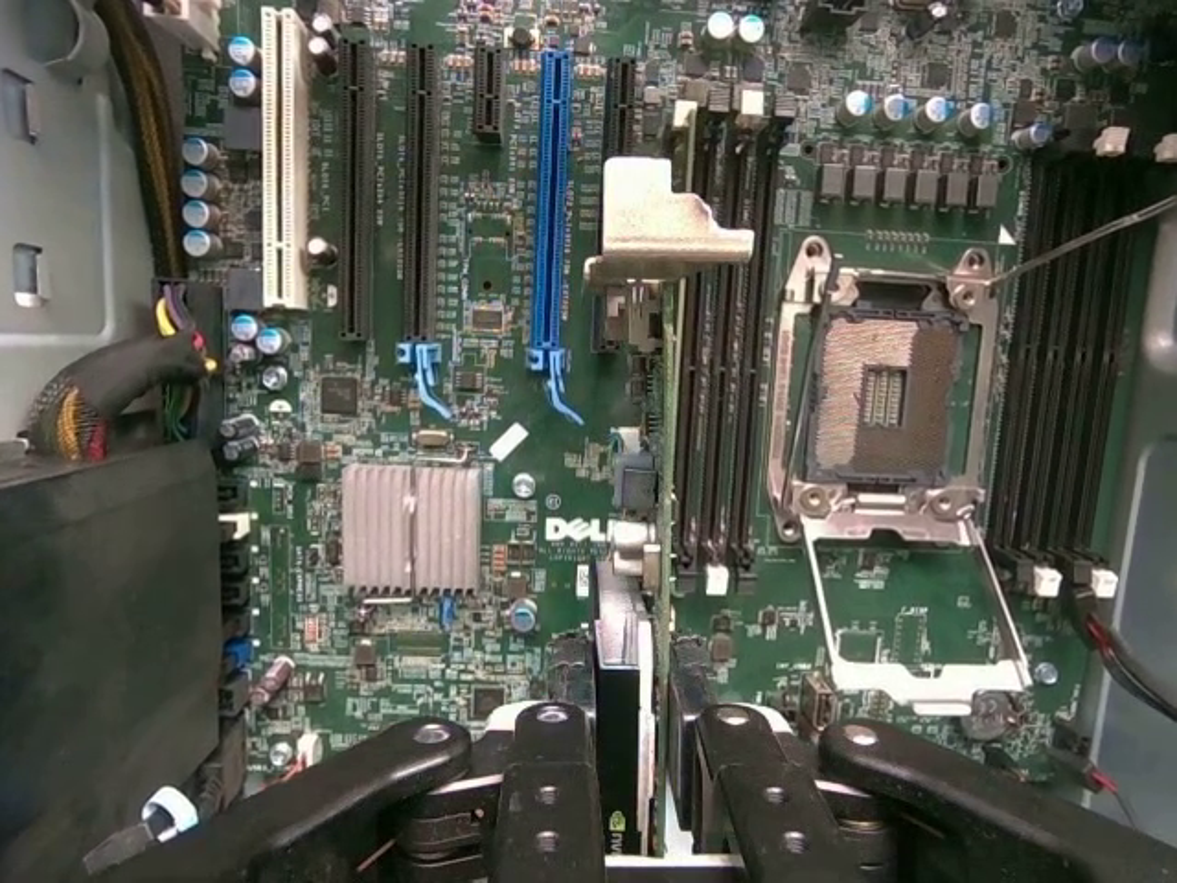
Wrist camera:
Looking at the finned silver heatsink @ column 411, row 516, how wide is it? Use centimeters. approx. 4 cm
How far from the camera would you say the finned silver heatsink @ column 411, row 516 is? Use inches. approx. 9 in
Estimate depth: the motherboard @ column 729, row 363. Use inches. approx. 9 in
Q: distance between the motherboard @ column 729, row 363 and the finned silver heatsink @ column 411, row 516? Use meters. approx. 0.12 m
